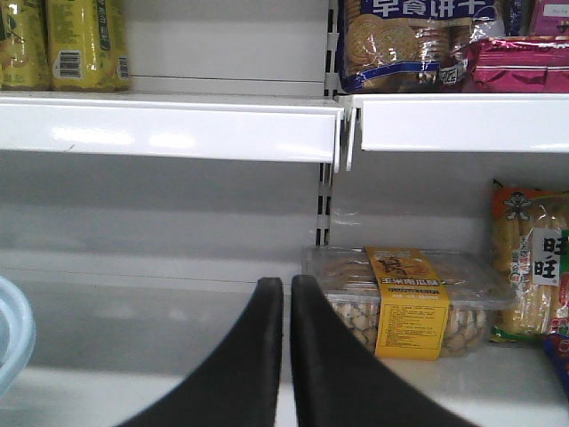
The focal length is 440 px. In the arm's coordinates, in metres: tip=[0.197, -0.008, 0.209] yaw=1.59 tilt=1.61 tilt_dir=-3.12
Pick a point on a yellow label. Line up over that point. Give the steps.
Yellow label: pixel (413, 313)
Where the gripper would land: (286, 307)
Offset right in the image ≈ 0.147 m
Offset up in the image ≈ 0.310 m
Image right, in the arm's axes = (cos(yaw), sin(yaw)) = (cos(1.59), sin(1.59)) = (-0.019, 1.000)
Image up, in the arm's axes = (-sin(yaw), cos(yaw)) = (-1.000, -0.019)
Move = offset right × image right + offset up × image up = 0.147 × (-0.019, 1.000) + 0.310 × (-1.000, -0.019) = (-0.313, 0.141) m
New position = tip + move = (0.197, -0.008) + (-0.313, 0.141) = (-0.116, 0.133) m
Distance to move = √((-0.313)² + 0.141²) = 0.343 m
Lined up before moving (within 0.02 m)? 0.343 ≥ 0.02, so no
